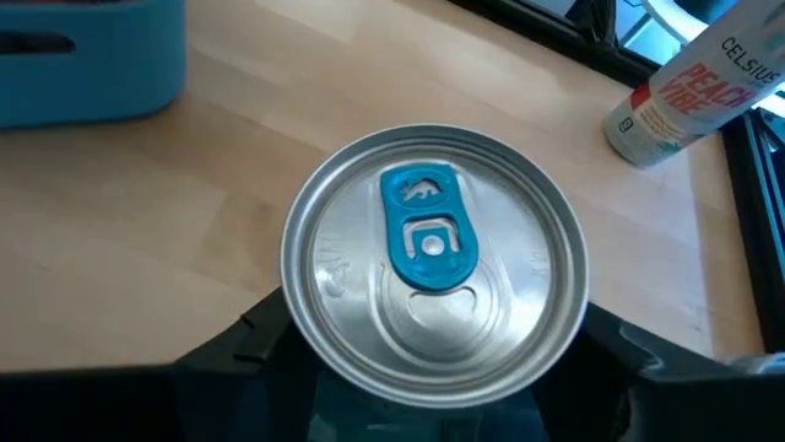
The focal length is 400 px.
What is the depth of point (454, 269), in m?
0.07
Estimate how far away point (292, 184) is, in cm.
22.9
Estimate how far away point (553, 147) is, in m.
0.30
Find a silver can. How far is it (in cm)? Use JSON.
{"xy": [434, 264], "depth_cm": 7.4}
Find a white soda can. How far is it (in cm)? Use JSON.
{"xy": [724, 73], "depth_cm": 24.1}
